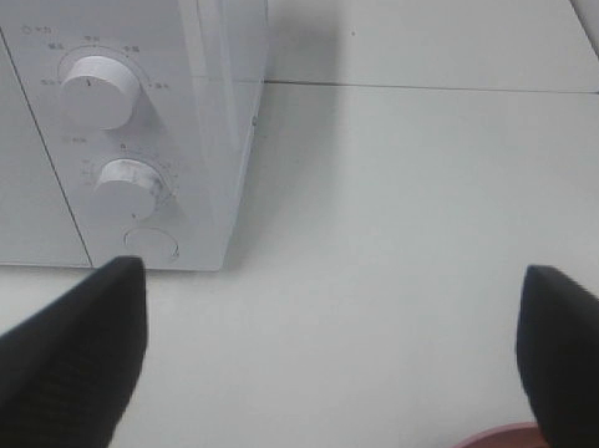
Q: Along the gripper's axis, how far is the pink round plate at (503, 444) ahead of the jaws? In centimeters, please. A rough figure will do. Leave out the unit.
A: 17
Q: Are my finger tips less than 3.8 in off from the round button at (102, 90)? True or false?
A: false
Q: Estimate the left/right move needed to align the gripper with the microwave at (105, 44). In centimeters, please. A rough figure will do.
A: left by 11
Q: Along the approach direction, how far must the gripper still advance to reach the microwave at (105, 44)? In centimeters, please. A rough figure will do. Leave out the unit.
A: 21
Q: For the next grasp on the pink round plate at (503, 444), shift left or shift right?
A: right
